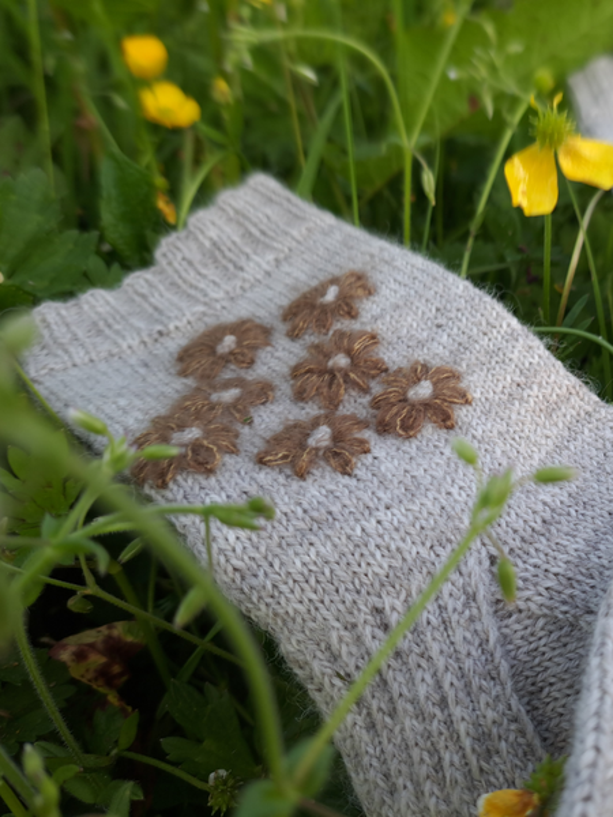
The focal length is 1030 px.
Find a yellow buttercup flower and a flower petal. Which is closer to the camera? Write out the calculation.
Yellow buttercup flower: at (169, 105), depth ≈ 30.9 cm
Flower petal: at (533, 180), depth ≈ 23.1 cm
Compare the depths: 23.1 < 30.9
Answer: flower petal
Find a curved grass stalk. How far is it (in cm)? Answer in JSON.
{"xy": [491, 181], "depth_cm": 26.4}
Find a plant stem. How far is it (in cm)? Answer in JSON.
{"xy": [380, 661], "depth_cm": 14.8}
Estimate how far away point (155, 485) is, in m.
0.21
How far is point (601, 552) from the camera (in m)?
0.20
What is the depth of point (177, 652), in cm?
24.0
